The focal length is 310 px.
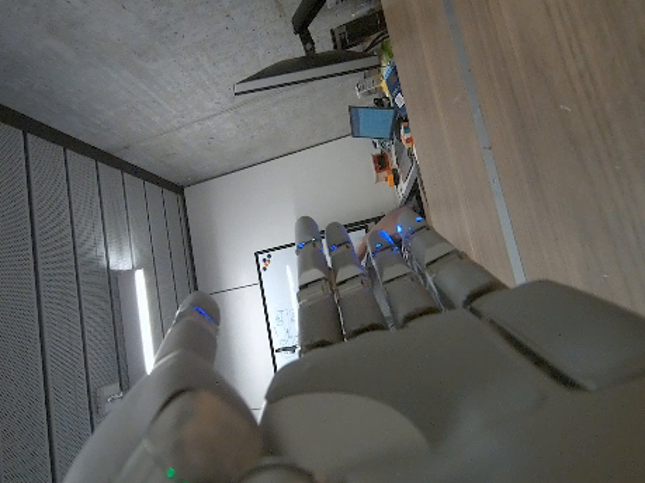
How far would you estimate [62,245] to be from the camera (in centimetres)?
142.8

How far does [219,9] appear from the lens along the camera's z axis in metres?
1.155

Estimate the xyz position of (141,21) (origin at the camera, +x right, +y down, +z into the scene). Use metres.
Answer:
(-0.674, -0.746, 1.108)

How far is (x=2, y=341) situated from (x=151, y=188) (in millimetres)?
1309

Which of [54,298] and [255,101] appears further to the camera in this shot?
[255,101]

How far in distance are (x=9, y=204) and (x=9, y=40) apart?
23.94 inches

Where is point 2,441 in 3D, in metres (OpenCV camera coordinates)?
(-1.225, 0.704, 1.036)

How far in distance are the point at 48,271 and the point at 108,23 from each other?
1.041 meters

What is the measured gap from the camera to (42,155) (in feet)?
4.646

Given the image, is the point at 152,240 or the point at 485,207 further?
the point at 152,240

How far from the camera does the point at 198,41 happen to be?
1266 mm

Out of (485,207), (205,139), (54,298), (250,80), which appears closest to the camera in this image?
(485,207)

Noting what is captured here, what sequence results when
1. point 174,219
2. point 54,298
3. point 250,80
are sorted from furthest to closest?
point 174,219 → point 54,298 → point 250,80

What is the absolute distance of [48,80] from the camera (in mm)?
1222

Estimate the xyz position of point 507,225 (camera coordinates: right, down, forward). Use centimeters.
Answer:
(14.8, -1.1, 27.2)

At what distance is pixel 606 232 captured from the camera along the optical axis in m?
0.166

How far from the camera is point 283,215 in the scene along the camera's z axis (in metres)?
2.518

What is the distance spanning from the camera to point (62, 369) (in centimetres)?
130.7

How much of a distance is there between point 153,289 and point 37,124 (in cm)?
106.5

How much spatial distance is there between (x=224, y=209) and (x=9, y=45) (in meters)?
1.610

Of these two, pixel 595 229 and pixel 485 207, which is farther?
pixel 485 207

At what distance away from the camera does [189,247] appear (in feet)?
8.323

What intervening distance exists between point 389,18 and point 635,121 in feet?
1.690
